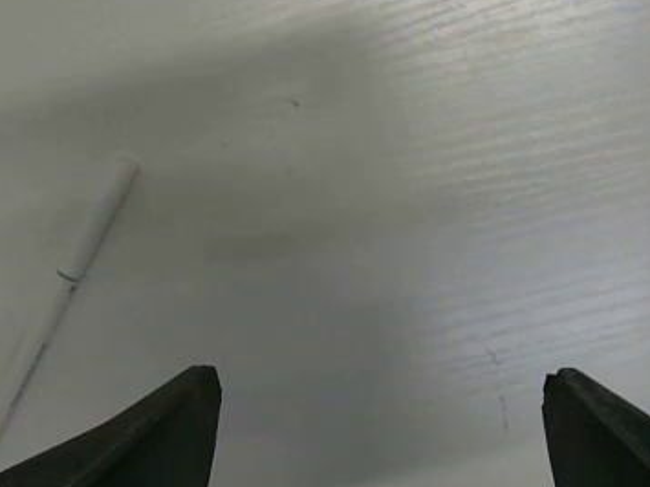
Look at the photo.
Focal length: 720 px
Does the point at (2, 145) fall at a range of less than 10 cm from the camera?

No

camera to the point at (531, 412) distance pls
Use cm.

23.7 cm

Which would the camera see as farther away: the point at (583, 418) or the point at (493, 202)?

The point at (493, 202)

